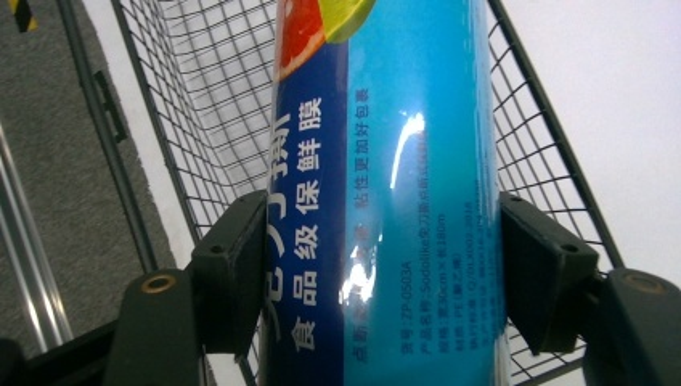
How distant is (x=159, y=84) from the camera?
0.165m

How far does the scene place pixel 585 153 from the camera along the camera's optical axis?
205 mm

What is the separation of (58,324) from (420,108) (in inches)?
40.40

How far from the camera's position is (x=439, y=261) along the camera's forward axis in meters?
0.065

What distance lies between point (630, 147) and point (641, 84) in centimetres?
3.9

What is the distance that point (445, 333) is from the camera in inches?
2.51

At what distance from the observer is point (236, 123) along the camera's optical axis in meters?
0.218

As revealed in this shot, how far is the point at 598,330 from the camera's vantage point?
0.065m

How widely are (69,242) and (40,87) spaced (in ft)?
1.275

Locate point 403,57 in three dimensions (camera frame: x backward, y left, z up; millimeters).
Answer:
(-70, -13, 27)

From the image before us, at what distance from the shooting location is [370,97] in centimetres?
6.9

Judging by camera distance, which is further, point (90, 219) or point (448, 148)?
point (90, 219)

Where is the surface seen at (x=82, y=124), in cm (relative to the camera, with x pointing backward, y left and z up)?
(-83.5, 62.0, 16.4)

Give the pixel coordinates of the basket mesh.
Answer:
(201,97)

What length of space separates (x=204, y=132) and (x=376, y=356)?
0.189 metres

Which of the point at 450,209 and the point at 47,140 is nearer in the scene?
the point at 450,209

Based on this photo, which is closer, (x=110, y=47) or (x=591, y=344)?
(x=591, y=344)

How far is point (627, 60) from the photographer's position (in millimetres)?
210

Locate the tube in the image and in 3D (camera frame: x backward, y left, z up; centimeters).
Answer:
[402,121], at (-6.8, -1.2, 1.4)
